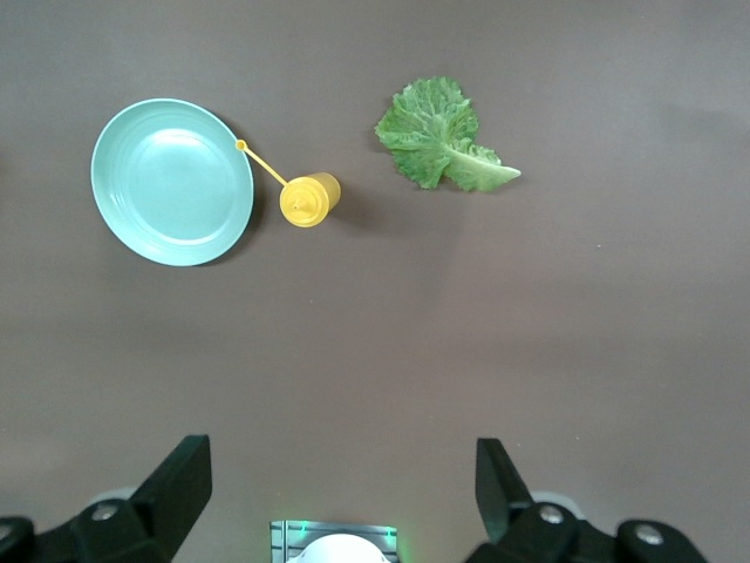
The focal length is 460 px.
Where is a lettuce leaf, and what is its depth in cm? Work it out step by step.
Pixel: (428, 128)
Edge pixels: (403, 89), (471, 189)
Apparent size = √((471 - 403)² + (189 - 89)²) = 121 px
Real size ≈ 14.1 cm
Distance from the camera = focal length · real size / apparent size = 460 · 14.1 / 121 = 53.6 cm
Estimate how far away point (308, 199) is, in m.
0.422
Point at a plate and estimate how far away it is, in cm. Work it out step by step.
Pixel: (170, 175)
Edge pixels: (172, 100), (172, 264)
Apparent size = 264 - 100 = 164 px
Real size ≈ 19.7 cm
Distance from the camera = focal length · real size / apparent size = 460 · 19.7 / 164 = 55.3 cm
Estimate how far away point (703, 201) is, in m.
0.561
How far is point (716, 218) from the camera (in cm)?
56.6
